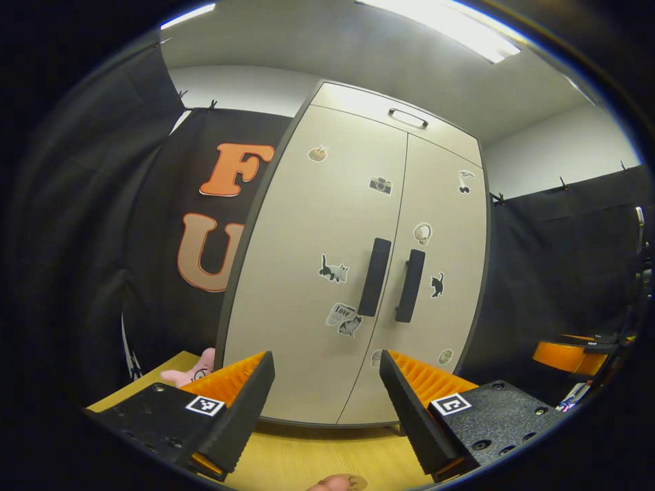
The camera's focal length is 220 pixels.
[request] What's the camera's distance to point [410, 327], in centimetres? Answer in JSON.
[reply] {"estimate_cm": 38.6}
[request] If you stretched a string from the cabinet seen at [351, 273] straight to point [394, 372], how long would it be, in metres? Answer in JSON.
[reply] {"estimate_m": 0.274}
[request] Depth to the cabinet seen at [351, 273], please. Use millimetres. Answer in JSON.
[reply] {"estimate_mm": 382}
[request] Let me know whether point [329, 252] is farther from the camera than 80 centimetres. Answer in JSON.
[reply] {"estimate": false}
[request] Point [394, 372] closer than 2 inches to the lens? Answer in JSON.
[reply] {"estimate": false}
